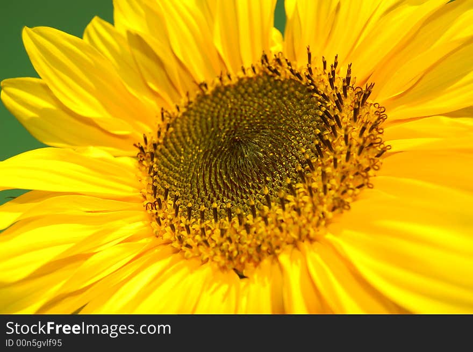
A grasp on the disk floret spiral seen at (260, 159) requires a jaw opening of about 9 cm.
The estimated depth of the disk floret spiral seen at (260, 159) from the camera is 27 cm.
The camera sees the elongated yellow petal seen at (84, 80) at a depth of 30 cm.
